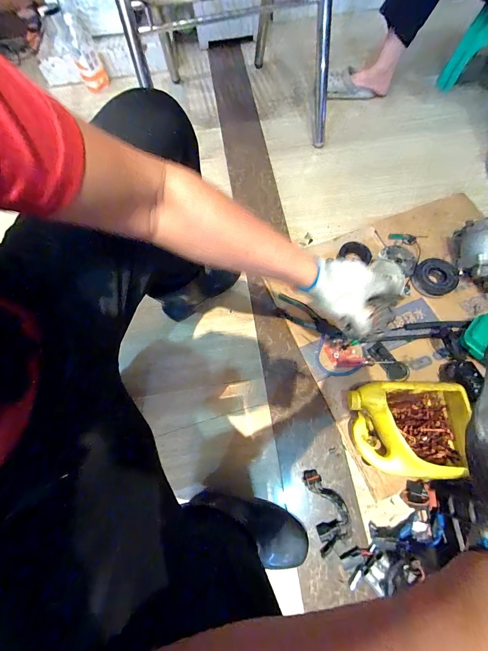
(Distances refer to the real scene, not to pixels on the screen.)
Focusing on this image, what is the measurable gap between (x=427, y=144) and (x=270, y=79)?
694mm

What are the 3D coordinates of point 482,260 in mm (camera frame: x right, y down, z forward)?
(586, -158, 696)

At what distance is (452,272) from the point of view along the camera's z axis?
29.59 inches

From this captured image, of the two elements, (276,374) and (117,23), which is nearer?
(276,374)

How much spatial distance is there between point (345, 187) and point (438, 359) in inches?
24.82

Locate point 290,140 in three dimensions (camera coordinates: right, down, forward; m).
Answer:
(0.172, -0.678, 1.037)

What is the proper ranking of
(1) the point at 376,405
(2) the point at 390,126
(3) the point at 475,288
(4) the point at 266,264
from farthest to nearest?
(2) the point at 390,126 > (3) the point at 475,288 > (1) the point at 376,405 > (4) the point at 266,264

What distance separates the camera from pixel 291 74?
121.4 centimetres

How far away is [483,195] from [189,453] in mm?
1189

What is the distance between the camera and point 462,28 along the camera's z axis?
49.35 inches

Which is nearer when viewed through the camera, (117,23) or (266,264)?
(266,264)

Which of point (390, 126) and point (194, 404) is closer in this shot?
point (194, 404)

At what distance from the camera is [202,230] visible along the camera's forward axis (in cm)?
33.1

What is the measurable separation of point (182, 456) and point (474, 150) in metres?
1.341

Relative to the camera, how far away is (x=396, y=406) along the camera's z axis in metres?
0.617

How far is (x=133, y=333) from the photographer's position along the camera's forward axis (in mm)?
757

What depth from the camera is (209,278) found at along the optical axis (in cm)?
76.2

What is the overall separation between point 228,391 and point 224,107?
3.722ft

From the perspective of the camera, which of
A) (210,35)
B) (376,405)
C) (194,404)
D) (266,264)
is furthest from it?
(210,35)

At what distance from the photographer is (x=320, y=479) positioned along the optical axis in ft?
1.979

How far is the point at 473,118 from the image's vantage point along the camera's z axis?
108.7 centimetres

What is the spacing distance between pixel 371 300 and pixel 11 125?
0.429 meters

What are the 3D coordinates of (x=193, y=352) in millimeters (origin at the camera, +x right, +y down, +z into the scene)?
(-130, 71, 738)
